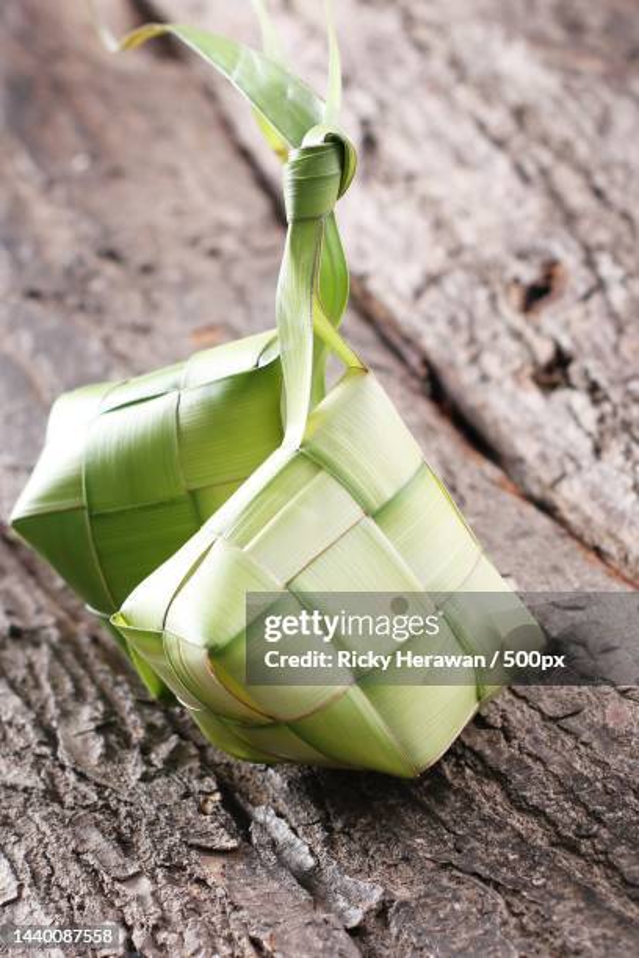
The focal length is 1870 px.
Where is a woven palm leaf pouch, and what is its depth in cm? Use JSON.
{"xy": [328, 548], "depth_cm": 38.1}
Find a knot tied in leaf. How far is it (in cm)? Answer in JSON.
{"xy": [318, 174], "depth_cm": 38.6}
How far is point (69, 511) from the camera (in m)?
0.425
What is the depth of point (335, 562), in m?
0.381
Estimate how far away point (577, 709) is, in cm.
42.5
